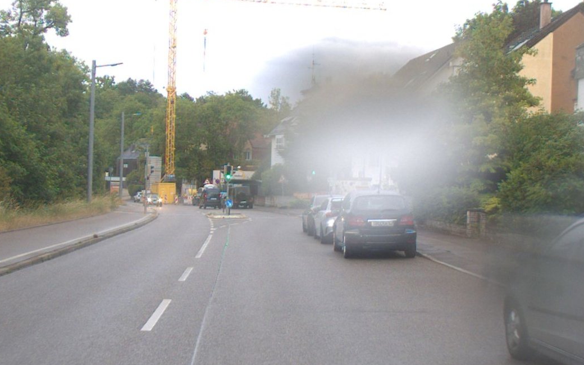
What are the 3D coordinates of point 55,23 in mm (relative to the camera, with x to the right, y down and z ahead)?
(-20632, -13266, 78909)

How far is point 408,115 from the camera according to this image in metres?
75.1

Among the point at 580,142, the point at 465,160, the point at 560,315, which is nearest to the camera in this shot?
the point at 560,315

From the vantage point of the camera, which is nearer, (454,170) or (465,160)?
(465,160)

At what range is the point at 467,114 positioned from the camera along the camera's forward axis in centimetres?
3641

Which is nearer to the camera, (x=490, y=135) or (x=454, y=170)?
(x=490, y=135)

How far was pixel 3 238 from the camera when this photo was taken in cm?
2665

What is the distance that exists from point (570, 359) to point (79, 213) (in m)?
39.6

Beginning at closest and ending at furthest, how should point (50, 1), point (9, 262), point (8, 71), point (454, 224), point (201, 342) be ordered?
point (201, 342) < point (9, 262) < point (454, 224) < point (8, 71) < point (50, 1)

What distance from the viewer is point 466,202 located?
31100 mm

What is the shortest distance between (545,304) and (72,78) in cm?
6759

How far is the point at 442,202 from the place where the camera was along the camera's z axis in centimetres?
3367

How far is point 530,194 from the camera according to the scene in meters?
22.7

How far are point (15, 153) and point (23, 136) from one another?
998 mm

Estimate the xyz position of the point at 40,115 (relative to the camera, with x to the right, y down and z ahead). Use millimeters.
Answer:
(-15009, -3797, 53687)

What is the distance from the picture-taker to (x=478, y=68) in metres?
38.1

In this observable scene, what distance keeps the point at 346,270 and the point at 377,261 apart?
1.86 m

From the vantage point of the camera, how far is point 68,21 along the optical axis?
78797 millimetres

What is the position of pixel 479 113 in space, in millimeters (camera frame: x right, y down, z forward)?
(7448, -2589, 36168)

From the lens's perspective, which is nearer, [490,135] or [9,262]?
[9,262]

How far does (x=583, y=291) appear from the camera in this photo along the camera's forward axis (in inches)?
286

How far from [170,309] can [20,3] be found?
70.5 m

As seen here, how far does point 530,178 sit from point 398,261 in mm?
4564
